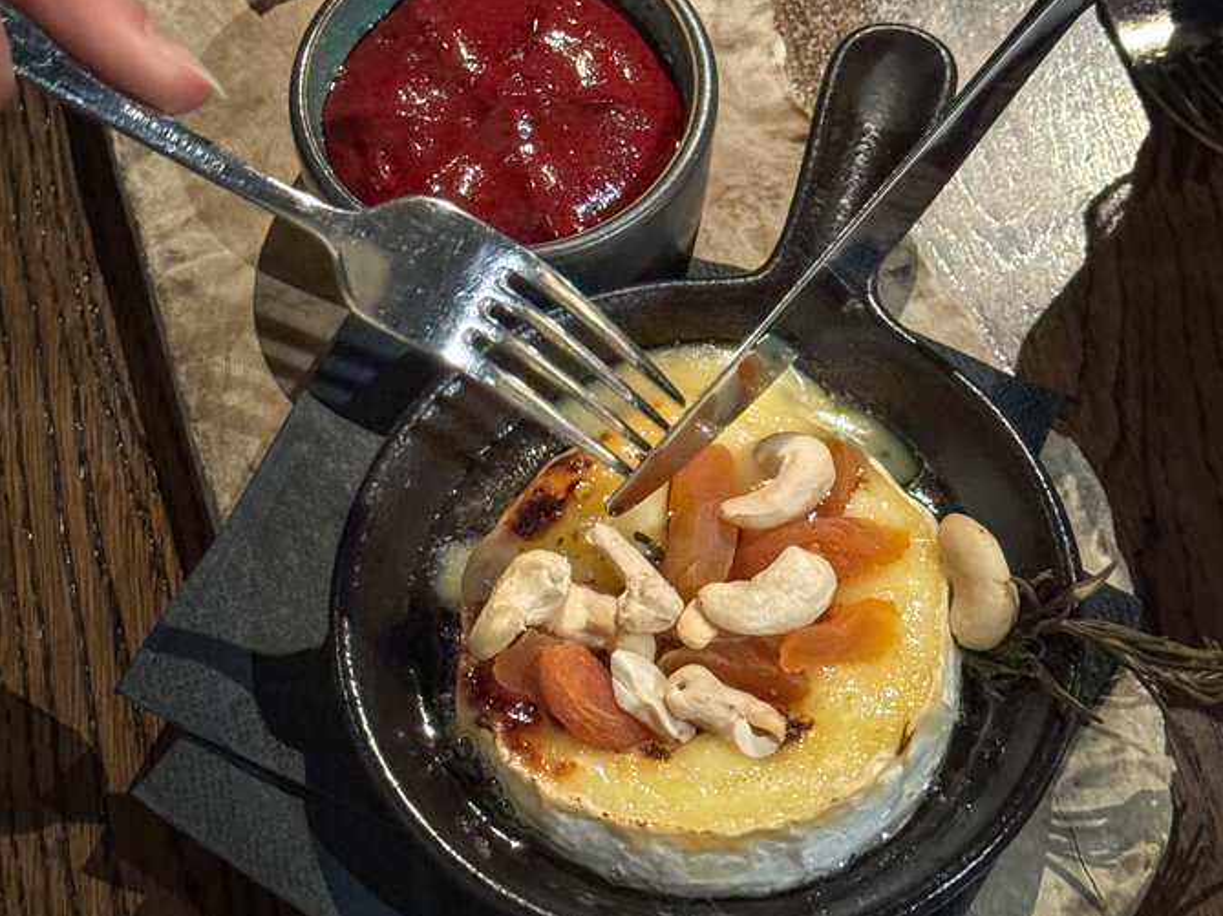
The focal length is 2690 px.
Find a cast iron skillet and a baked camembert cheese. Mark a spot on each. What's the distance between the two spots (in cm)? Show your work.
Cast iron skillet: pixel (496, 461), depth ≈ 54.8 cm
Baked camembert cheese: pixel (715, 655), depth ≈ 49.9 cm
Offset across the image ≈ 5.0 cm
Depth offset = 54.8 - 49.9 = 4.9 cm
Total distance = √(offset across the image² + depth offset²) = √(5.0² + 4.9²) = 7.0 cm
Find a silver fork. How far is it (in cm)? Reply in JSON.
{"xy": [412, 267], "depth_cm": 55.9}
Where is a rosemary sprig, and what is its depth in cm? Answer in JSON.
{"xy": [1119, 646], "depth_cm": 49.6}
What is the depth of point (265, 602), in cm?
53.9
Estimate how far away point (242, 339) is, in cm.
59.8
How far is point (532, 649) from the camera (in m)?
0.503
